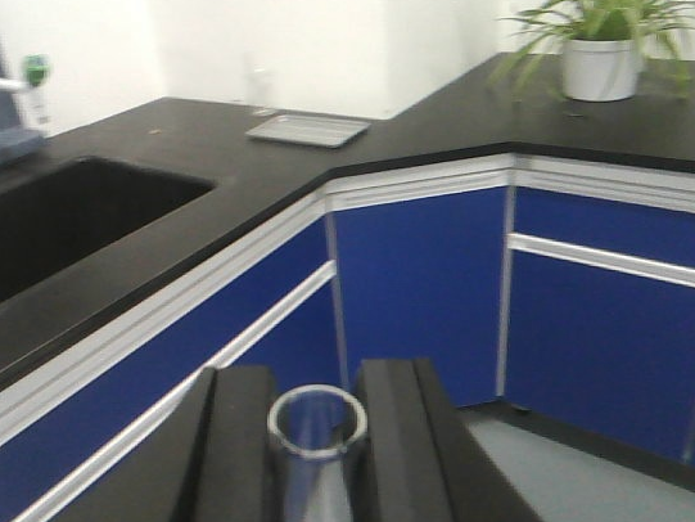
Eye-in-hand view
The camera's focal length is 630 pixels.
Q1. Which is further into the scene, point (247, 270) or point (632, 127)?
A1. point (632, 127)

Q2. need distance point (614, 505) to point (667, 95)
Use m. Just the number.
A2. 0.88

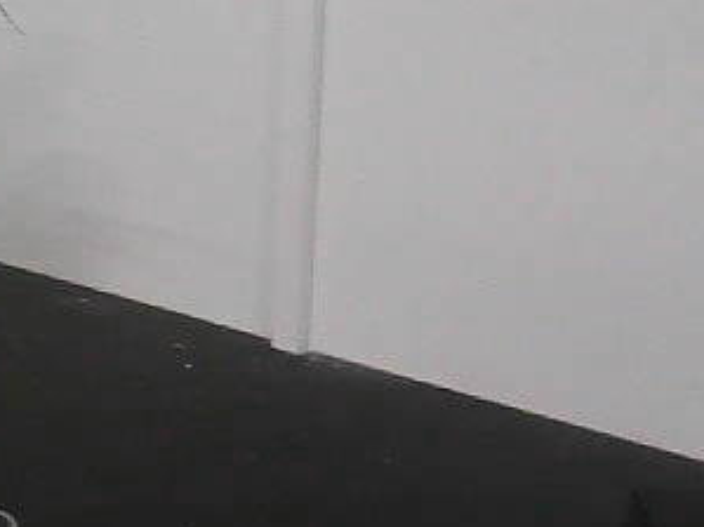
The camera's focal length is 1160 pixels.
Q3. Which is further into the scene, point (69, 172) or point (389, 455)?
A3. point (69, 172)

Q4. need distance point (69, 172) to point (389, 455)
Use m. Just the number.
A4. 0.41

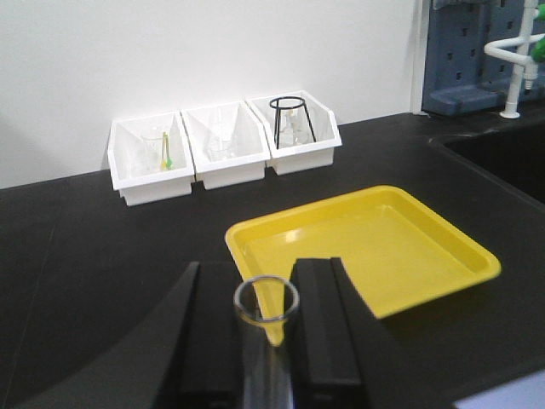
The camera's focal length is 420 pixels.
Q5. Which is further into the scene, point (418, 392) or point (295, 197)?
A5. point (295, 197)

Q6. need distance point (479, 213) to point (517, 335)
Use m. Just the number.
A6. 0.26

